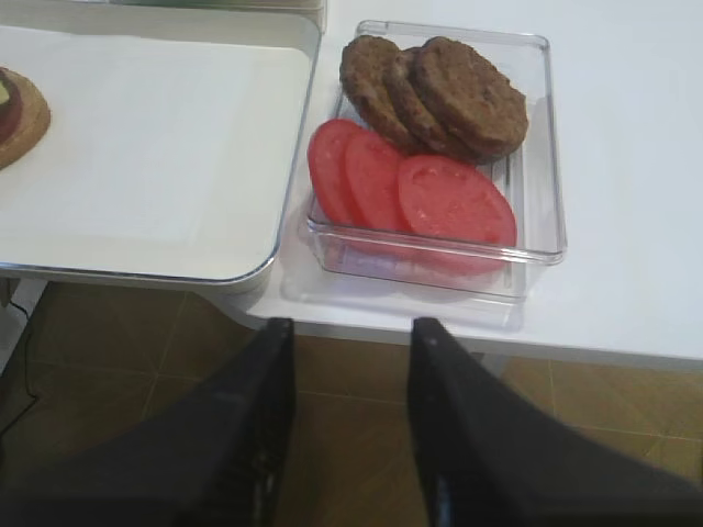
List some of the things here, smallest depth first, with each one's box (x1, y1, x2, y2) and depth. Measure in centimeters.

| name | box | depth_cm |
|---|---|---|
| red tomato slice | [308, 119, 362, 225] | 29.8 |
| red tomato slice | [345, 130, 409, 232] | 30.8 |
| red tomato slice | [399, 156, 516, 273] | 31.8 |
| brown meat patty | [384, 48, 484, 164] | 32.7 |
| brown meat patty | [341, 35, 426, 154] | 33.8 |
| brown meat patty | [414, 37, 528, 158] | 34.2 |
| red tomato slice | [0, 71, 23, 144] | 35.1 |
| clear plastic container | [306, 21, 567, 303] | 35.9 |
| partially assembled burger | [0, 67, 51, 169] | 36.3 |
| white tray | [0, 0, 320, 292] | 36.6 |

